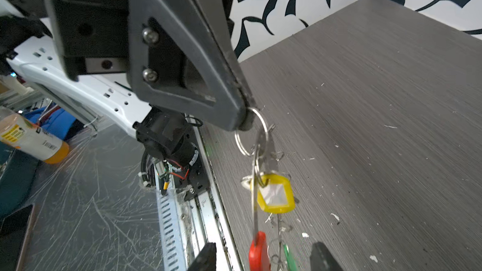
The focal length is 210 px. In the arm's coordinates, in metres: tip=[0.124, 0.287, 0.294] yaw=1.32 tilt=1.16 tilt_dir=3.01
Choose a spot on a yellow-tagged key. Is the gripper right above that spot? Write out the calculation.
Yellow-tagged key: at (275, 195)
Going straight down, the gripper lands at: (266, 255)
Gap right in the picture ≈ 0.007 m
Gap up in the picture ≈ 0.025 m
Picture right, in the arm's axes = (cos(yaw), sin(yaw)) = (cos(1.32), sin(1.32)) = (0.248, 0.969)
Picture up, in the arm's axes = (-sin(yaw), cos(yaw)) = (-0.969, 0.248)
Move = gap right × picture right + gap up × picture up = 0.007 × (0.248, 0.969) + 0.025 × (-0.969, 0.248) = (-0.022, 0.013) m
Goal = tip + move = (0.124, 0.287) + (-0.022, 0.013) = (0.102, 0.300) m
Distance to move = √((-0.022)² + 0.013²) = 0.026 m
Lined up (within 0.02 m)? 0.026 ≥ 0.02, so no
